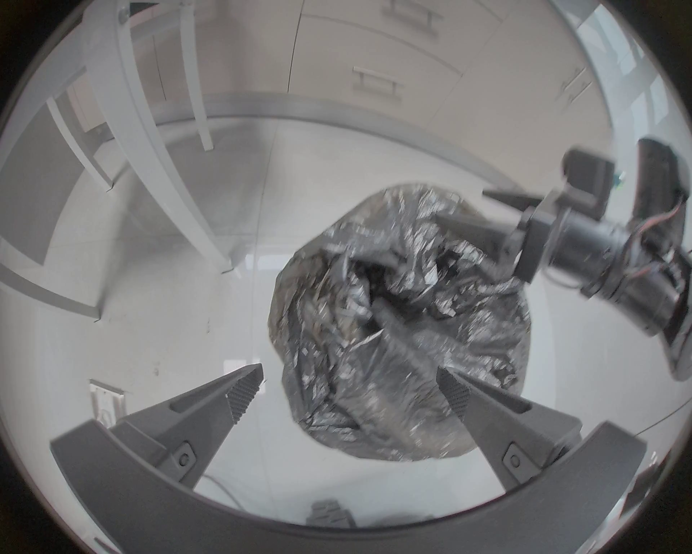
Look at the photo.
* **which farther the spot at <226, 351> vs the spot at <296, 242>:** the spot at <296, 242>
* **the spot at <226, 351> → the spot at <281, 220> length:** 28 centimetres
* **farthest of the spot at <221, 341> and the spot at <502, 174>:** the spot at <502, 174>
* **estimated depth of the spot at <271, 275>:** 34 centimetres
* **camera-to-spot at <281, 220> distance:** 38 centimetres
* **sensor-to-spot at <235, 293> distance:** 31 centimetres
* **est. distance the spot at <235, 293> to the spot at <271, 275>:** 8 centimetres
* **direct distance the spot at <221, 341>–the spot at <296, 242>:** 23 centimetres
